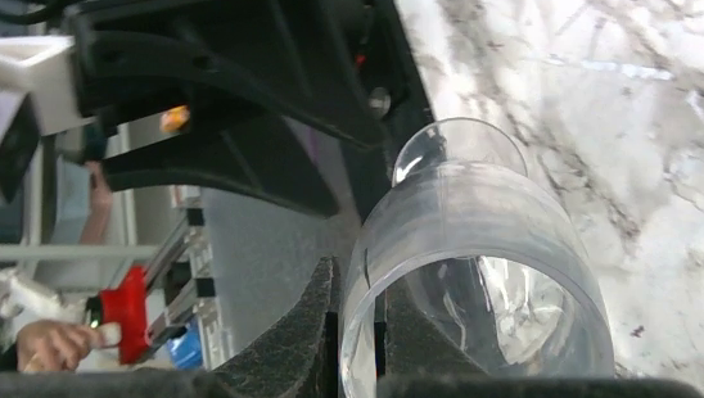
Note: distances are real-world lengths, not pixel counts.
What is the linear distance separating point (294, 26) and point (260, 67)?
2.7 cm

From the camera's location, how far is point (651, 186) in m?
0.300

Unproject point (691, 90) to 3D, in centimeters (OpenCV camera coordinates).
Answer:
(18.1, -5.8, 28.4)

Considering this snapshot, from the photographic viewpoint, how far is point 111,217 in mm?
2135

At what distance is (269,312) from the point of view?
69.1 centimetres

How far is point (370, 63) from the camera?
52.2 cm

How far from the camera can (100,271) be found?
2.108 meters

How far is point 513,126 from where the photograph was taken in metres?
0.386

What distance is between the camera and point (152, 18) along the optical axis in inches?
8.41

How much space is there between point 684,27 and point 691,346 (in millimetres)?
170

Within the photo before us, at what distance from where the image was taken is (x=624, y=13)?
317 mm

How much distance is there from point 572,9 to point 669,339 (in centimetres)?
20.9

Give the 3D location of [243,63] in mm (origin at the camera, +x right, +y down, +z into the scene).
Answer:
(-43, -55, 229)

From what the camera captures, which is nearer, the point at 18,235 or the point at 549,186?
the point at 549,186

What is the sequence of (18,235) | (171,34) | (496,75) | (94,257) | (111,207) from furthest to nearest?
(111,207), (94,257), (18,235), (496,75), (171,34)

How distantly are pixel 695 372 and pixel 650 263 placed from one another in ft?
0.198

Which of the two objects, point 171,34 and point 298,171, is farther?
point 298,171

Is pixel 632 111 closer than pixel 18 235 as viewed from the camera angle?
Yes

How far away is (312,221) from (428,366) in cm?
53.5

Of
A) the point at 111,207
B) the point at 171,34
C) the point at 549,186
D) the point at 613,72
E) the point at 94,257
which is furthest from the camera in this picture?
the point at 111,207

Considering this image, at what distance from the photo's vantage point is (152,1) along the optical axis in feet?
0.703

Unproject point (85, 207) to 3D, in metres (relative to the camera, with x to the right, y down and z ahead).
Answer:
(-0.970, 0.030, 2.098)

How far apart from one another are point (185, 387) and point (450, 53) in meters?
0.436
